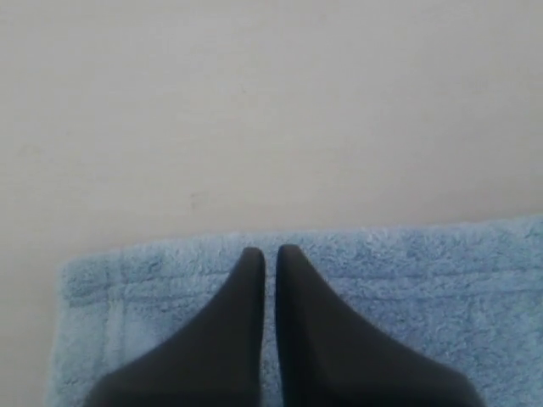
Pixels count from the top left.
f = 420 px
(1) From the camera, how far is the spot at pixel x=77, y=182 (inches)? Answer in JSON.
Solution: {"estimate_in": 7.1}
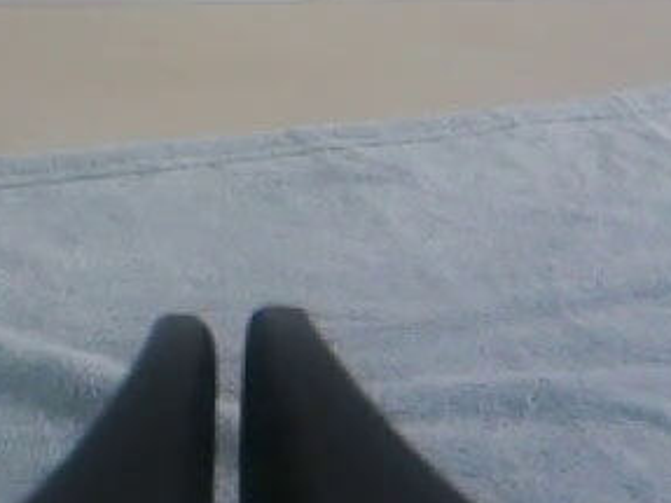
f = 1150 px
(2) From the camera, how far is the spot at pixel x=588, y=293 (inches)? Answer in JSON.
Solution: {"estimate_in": 20.5}
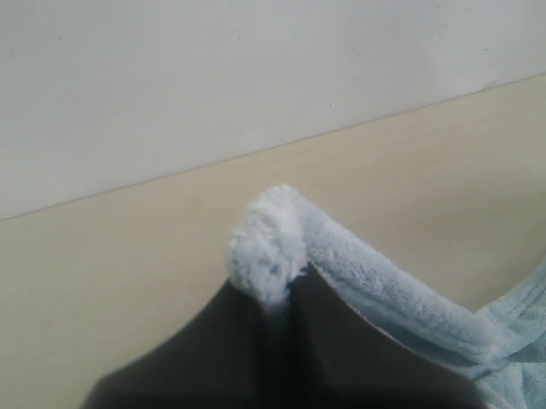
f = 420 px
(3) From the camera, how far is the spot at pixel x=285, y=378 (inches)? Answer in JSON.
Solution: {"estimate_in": 4.0}
